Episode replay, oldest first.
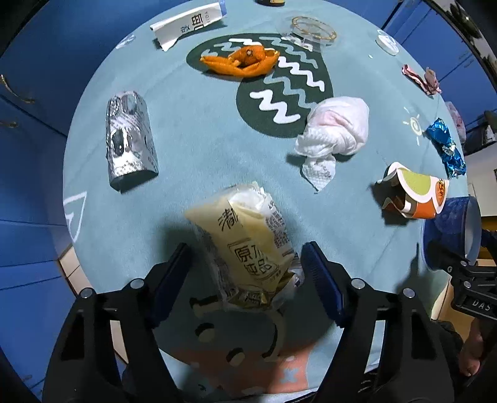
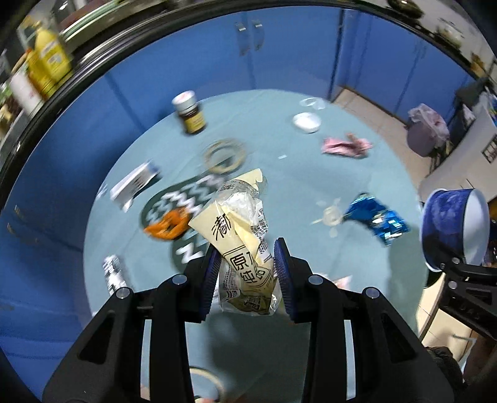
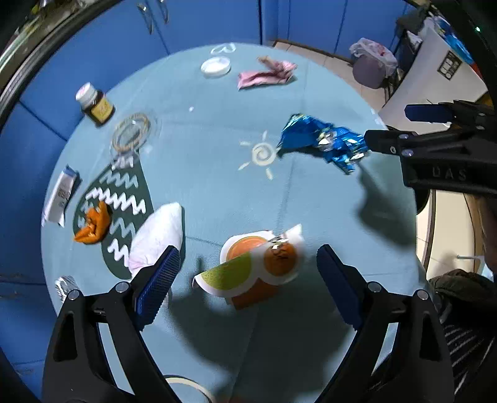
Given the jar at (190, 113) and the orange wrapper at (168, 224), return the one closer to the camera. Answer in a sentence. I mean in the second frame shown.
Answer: Checking the jar at (190, 113) against the orange wrapper at (168, 224), the one with less depth is the orange wrapper.
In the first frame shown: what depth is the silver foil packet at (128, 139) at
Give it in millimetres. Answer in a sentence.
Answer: The silver foil packet at (128, 139) is at a depth of 107mm.
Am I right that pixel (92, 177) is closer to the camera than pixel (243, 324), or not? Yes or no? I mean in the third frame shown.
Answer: No
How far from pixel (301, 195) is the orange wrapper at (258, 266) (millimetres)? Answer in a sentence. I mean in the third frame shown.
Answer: The 3D distance between the orange wrapper at (258, 266) and pixel (301, 195) comes to 78mm.
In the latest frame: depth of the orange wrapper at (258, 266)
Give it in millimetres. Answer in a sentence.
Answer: The orange wrapper at (258, 266) appears at a camera distance of 114mm.
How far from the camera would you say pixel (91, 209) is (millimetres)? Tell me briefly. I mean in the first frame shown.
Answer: In camera coordinates, pixel (91, 209) has a depth of 119mm.
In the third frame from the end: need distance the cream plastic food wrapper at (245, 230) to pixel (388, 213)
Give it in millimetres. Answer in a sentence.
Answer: The distance separating the cream plastic food wrapper at (245, 230) and pixel (388, 213) is roughly 123mm.
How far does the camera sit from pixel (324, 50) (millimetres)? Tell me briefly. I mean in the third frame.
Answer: The distance between the lens and pixel (324, 50) is 1041mm.
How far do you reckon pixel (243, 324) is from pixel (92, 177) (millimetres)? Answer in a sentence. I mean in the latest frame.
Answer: In the real scene, pixel (243, 324) and pixel (92, 177) are separated by 251mm, point to point.
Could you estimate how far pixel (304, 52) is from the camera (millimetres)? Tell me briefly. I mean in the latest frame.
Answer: The distance from the camera to pixel (304, 52) is 1096mm.
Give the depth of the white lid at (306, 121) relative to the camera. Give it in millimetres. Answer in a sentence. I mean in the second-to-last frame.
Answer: Looking through the camera, the white lid at (306, 121) is about 283mm away.
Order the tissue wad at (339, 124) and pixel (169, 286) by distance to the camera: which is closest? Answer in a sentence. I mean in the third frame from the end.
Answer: The tissue wad at (339, 124) and pixel (169, 286) differ in depth, and the closer of them is pixel (169, 286).
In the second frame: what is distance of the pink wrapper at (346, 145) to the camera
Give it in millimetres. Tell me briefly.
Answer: The pink wrapper at (346, 145) is at a depth of 253mm.
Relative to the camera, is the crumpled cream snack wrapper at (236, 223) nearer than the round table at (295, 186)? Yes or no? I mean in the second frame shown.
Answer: Yes
